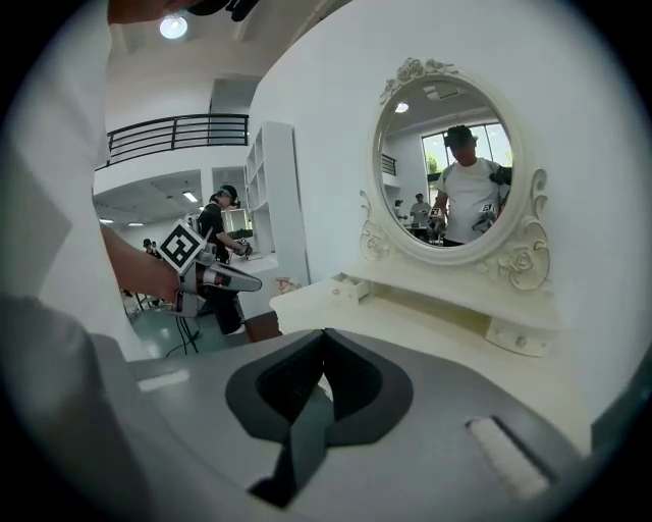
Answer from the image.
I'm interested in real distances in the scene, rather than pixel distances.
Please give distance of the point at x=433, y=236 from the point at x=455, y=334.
324 mm

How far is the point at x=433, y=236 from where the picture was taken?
472 mm

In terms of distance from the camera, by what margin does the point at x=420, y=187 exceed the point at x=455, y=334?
169 mm

